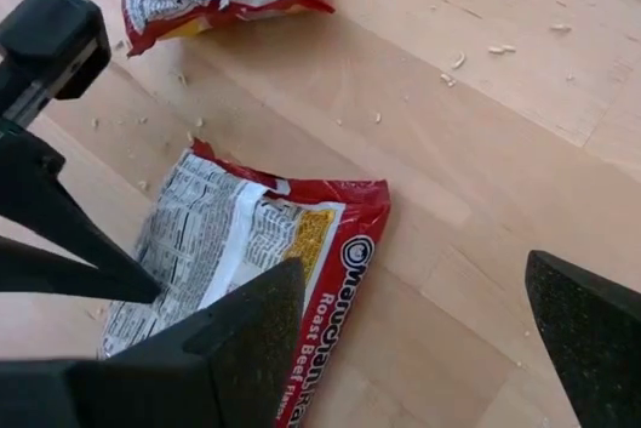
| lateral correction for the red-and-white Maruchan packet near x=165, y=15 | left |
| Cam view up-or-down from the gripper's centerline for the red-and-white Maruchan packet near x=165, y=15 | up |
| the red-and-white Maruchan packet near x=165, y=15 forward offset from the jaw tips along the approach axis | 12.1 cm |
